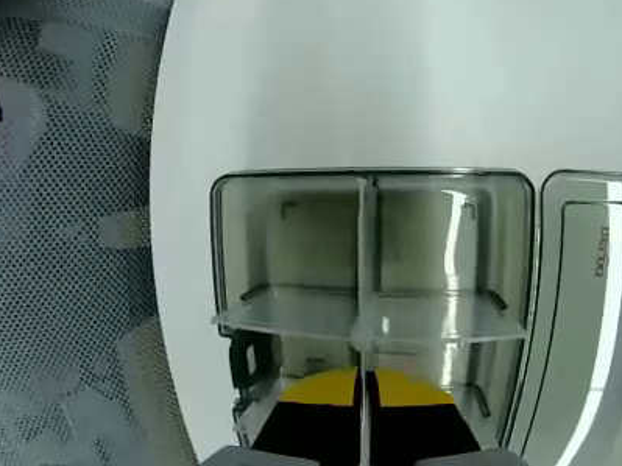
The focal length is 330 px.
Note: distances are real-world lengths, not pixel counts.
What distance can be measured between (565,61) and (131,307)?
0.320 metres

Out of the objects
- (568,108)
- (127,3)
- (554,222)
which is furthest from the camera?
(127,3)

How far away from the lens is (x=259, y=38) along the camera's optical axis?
6.24 inches

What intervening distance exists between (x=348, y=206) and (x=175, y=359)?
0.493 feet

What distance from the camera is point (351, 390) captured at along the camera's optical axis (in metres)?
0.088

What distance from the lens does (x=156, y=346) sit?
0.754 feet

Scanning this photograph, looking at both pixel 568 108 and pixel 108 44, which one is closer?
pixel 568 108

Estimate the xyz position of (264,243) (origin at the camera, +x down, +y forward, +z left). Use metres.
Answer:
(0.005, 0.161, 0.023)

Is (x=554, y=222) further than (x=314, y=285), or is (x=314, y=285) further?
(x=314, y=285)

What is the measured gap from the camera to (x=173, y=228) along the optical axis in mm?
182

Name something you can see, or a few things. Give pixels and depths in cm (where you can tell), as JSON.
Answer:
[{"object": "white table", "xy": [454, 14], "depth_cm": 13.0}, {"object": "box", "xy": [248, 217]}, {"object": "thin clear divider", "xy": [362, 251]}]

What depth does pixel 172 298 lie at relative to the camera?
0.188 metres

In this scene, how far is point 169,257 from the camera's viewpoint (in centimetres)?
18.5

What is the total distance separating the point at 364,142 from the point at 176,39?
143mm

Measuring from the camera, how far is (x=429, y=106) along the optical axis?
0.455 feet

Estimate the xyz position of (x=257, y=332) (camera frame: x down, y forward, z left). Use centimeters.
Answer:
(4.9, 15.5, 2.7)

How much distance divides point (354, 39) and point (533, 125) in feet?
0.326

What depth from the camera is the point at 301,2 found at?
0.493 feet
